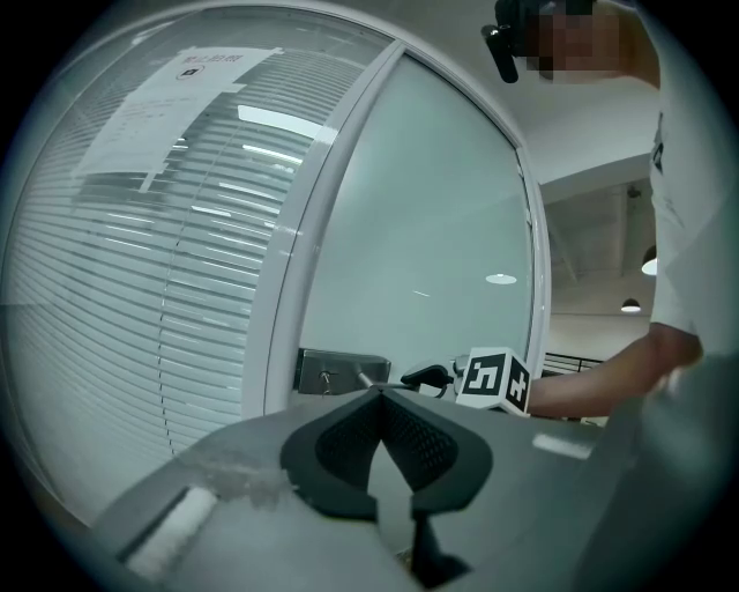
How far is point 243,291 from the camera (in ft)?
0.62

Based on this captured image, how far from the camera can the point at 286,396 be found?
211mm

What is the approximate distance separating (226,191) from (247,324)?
185 mm

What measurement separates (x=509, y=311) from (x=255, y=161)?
80.2 cm

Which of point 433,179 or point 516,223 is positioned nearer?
point 433,179

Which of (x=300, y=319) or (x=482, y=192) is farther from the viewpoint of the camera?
(x=482, y=192)

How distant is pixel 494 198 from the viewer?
0.52 meters

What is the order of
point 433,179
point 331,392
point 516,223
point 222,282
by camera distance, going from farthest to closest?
point 516,223 → point 433,179 → point 331,392 → point 222,282

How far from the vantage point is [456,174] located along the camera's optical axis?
0.43 m

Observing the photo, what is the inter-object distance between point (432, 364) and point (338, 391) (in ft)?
0.54

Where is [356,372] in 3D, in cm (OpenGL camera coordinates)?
(-2.8, -13.0, -28.9)

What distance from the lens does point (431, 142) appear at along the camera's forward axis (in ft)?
1.27

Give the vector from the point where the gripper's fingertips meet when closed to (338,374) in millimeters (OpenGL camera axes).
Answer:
(-64, -74, -166)

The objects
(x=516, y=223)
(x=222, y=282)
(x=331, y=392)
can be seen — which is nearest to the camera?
(x=222, y=282)

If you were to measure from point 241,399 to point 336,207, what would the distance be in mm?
327

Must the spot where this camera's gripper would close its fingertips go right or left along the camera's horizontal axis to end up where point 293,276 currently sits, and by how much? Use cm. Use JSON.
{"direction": "left", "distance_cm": 11.0}

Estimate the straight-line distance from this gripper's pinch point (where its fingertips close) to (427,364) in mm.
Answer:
196

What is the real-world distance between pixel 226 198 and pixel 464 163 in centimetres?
65.2

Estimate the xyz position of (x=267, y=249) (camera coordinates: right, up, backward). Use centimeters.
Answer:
(-13.3, 6.2, -19.7)

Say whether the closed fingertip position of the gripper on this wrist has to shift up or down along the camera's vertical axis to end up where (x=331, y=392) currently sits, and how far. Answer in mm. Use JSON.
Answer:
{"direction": "down", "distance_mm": 106}

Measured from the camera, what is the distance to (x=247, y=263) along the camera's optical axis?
192 mm

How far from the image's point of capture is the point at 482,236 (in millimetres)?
469

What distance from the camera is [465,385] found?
18.6 cm

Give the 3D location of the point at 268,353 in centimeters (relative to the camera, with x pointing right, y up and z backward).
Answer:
(-13.2, -7.0, -19.6)

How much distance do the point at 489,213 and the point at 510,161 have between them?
600 mm

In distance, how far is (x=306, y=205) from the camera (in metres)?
0.22

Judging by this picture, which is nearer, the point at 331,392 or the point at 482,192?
the point at 331,392
